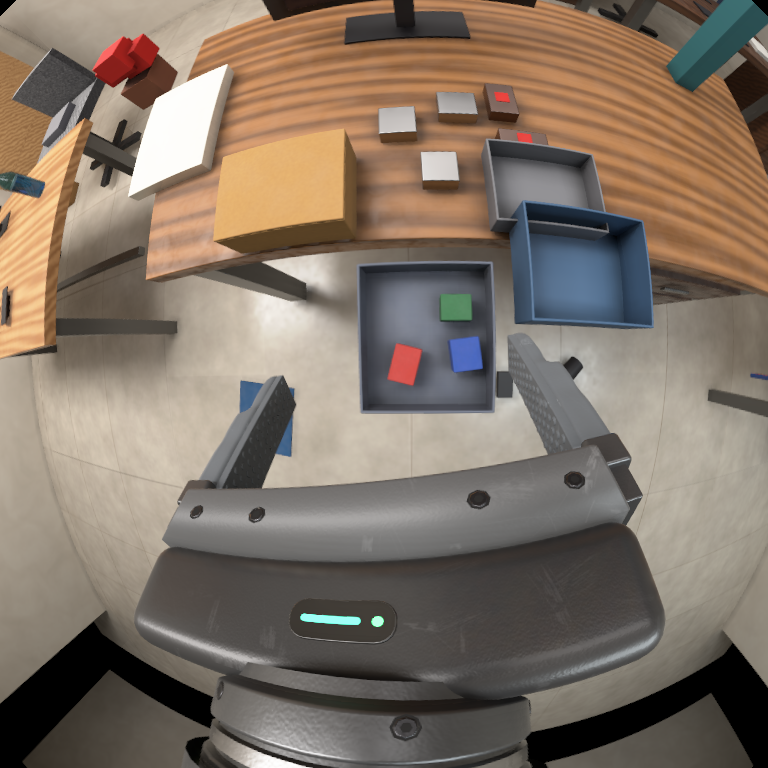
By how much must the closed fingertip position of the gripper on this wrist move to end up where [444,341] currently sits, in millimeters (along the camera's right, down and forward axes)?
(81, -55, 292)

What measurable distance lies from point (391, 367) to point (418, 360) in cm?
3.7

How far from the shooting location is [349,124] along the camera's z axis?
0.423 metres

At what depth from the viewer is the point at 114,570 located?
1.707 m

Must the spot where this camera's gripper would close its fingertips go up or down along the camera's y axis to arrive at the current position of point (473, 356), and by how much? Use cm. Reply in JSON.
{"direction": "up", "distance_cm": 3.0}

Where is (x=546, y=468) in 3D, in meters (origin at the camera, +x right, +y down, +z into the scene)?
(0.034, 0.018, 0.060)

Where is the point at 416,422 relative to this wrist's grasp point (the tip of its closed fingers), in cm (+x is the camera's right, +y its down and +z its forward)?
(12.1, 15.5, 107.6)

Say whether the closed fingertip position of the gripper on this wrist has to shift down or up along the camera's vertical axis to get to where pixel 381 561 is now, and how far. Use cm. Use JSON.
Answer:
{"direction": "down", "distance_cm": 3.9}

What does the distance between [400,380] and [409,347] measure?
4.5 centimetres

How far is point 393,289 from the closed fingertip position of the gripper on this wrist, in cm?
31.9

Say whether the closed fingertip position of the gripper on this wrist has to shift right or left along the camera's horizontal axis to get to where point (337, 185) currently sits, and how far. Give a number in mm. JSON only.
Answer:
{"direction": "left", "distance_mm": 65}

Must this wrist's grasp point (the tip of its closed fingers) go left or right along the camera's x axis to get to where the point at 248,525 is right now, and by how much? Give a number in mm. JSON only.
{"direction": "left", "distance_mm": 36}

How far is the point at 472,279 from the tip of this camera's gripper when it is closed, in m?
0.334

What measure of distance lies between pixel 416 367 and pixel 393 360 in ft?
0.104

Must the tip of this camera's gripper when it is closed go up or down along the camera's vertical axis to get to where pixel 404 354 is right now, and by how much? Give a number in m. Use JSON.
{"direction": "up", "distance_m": 0.033}

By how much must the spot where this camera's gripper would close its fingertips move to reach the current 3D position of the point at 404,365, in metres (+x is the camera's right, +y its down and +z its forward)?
(0.022, -0.019, 0.268)

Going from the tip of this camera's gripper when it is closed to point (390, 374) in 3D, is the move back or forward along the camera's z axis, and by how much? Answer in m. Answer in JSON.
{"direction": "forward", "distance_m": 0.271}

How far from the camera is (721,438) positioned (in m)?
1.043

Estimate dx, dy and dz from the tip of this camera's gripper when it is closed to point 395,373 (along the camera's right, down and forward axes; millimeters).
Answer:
(10, -8, 270)

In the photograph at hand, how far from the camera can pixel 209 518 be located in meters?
0.069
